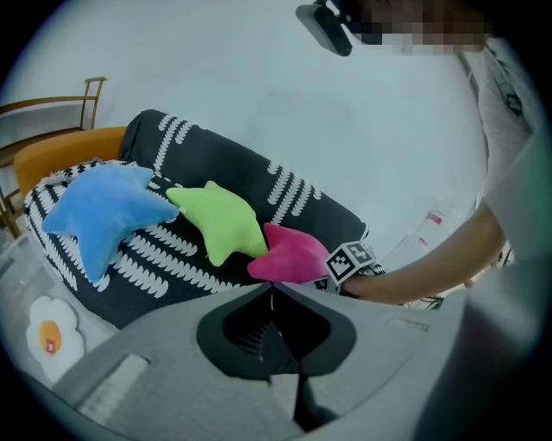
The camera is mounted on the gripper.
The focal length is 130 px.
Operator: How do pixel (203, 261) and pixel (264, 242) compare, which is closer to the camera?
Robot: pixel (203, 261)
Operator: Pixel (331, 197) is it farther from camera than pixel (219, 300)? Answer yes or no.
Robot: Yes.
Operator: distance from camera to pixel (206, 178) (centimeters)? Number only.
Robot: 55.3
